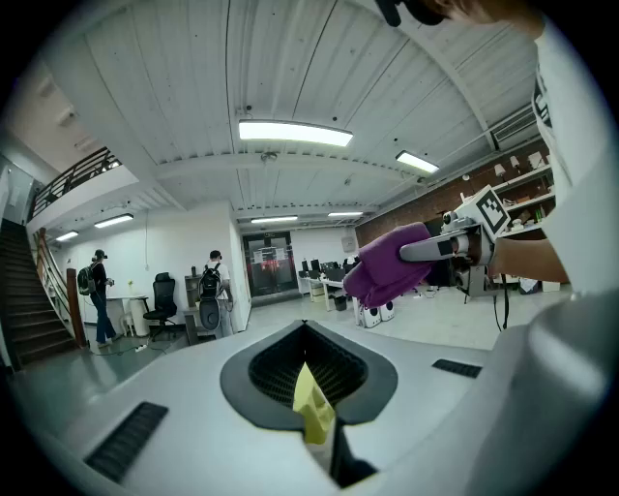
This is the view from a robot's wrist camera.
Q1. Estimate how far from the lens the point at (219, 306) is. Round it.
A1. 1.77 m or so.

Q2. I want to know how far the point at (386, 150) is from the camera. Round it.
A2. 2.01 m.

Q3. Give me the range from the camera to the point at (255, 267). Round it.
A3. Roughly 4.51 m from the viewpoint.

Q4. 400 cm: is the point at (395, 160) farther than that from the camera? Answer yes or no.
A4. no

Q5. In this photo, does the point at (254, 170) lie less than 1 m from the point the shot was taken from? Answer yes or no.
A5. no

